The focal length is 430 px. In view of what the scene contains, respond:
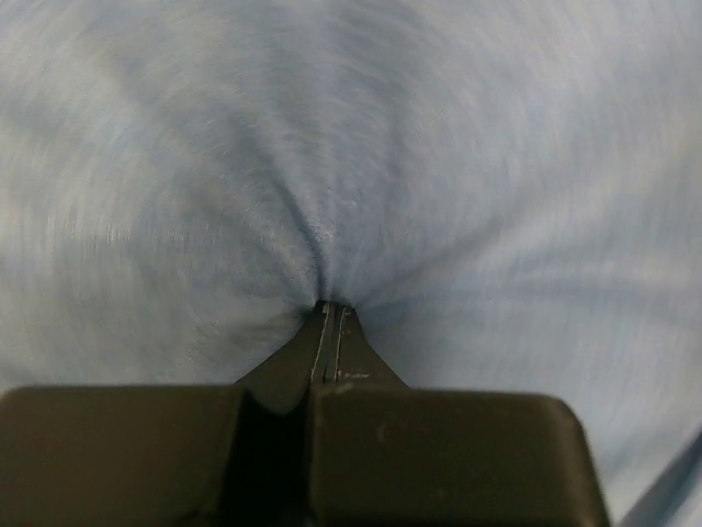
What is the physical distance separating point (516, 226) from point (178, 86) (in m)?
0.12

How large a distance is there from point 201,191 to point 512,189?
0.338 feet

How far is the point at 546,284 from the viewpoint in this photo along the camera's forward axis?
14.9 centimetres

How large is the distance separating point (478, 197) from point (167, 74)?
107mm

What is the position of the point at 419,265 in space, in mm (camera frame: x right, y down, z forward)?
(23, -1, 148)

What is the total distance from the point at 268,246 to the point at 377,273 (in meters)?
0.04

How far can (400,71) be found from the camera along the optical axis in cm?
13.5

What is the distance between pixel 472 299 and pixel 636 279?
0.06m

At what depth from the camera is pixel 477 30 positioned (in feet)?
0.44

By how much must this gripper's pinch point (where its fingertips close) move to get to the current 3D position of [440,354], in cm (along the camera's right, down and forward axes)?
(3.7, 1.3, 0.1)

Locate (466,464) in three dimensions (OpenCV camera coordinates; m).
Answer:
(0.008, 0.014, 0.031)

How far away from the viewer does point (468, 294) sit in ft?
0.49

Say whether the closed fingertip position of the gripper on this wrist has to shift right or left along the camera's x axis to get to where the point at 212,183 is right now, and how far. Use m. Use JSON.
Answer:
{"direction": "left", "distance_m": 0.040}

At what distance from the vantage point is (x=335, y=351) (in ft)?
0.33

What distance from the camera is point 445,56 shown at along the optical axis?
0.13 m

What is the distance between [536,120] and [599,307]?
0.07 meters

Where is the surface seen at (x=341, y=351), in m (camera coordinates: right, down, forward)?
(-0.002, 0.019, 0.099)

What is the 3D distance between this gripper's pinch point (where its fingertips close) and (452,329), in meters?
0.04

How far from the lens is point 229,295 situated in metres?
0.15

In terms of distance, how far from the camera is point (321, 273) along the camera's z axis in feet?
0.49

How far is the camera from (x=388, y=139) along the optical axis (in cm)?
14.0
